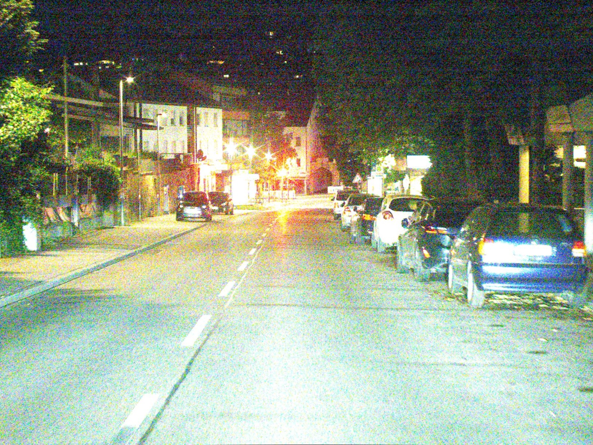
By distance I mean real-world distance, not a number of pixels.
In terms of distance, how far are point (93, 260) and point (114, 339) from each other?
46.2ft

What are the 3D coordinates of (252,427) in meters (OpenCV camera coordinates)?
(-0.28, 1.31, 8.19)

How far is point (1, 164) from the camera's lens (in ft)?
95.7

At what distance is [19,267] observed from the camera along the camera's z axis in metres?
23.9

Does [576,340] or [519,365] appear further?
[576,340]

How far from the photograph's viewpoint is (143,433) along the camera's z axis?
313 inches

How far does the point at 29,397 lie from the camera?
944 centimetres

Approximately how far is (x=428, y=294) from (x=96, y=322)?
572 cm

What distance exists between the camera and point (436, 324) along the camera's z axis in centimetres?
1454

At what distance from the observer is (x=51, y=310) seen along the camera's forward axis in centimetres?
1674

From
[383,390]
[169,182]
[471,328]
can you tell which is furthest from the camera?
[169,182]

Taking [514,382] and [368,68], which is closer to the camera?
[514,382]

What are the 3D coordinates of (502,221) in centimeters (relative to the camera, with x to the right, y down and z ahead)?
(276, -1, 1697)

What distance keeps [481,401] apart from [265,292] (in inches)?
383

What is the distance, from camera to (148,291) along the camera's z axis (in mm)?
19330

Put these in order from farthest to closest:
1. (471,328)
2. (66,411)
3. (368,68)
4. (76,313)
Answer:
(368,68)
(76,313)
(471,328)
(66,411)

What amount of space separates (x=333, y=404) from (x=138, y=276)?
47.2 ft

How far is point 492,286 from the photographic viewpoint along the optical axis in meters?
16.8

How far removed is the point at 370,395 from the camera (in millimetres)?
9496

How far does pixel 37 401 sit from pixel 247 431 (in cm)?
204

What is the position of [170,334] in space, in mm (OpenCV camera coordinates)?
(-1330, 1174, 13391)

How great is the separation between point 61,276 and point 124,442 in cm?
1445

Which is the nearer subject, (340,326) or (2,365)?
(2,365)
